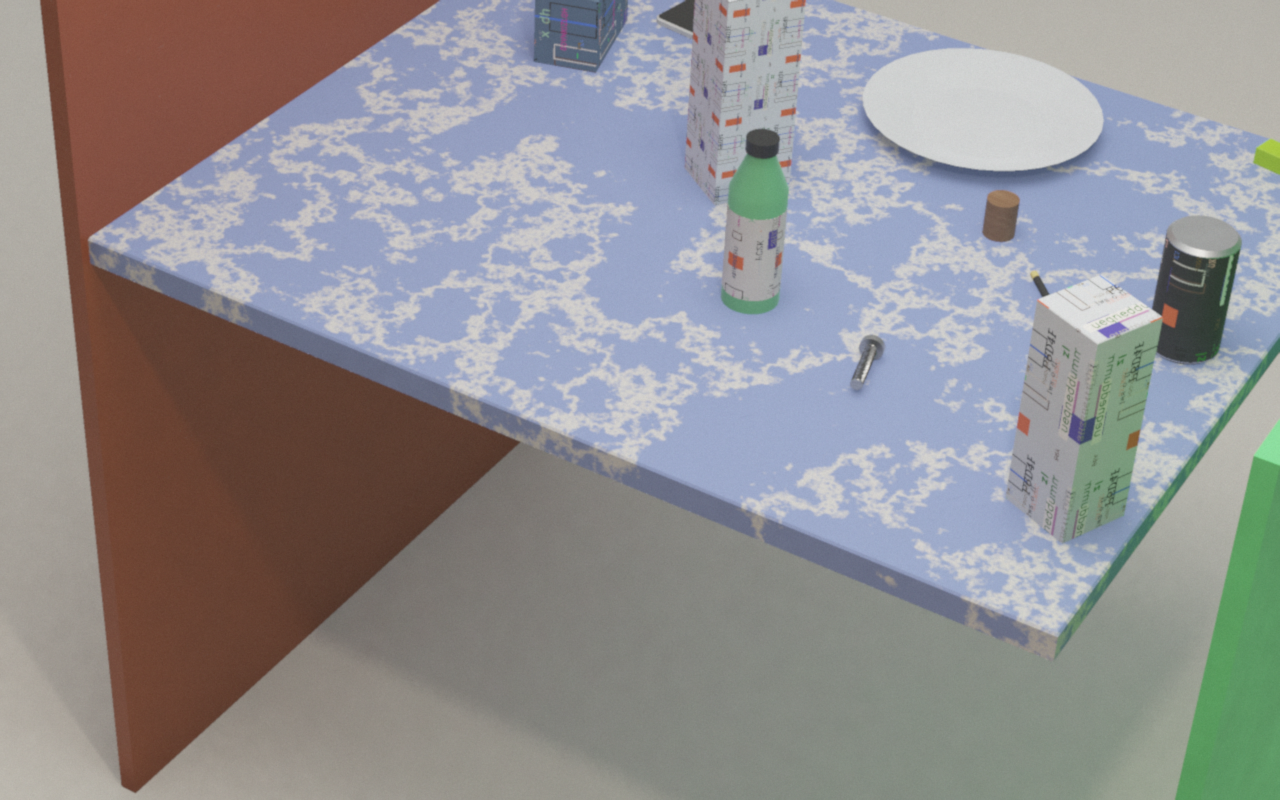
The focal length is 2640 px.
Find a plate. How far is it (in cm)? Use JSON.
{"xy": [983, 109], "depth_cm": 271.9}
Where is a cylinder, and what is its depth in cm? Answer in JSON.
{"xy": [1000, 215], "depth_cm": 250.8}
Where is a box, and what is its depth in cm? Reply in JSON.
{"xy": [1082, 407], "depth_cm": 208.5}
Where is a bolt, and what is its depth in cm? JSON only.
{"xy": [868, 355], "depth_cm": 233.8}
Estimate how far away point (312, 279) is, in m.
2.43
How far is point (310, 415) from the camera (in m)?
2.93
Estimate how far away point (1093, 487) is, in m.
2.15
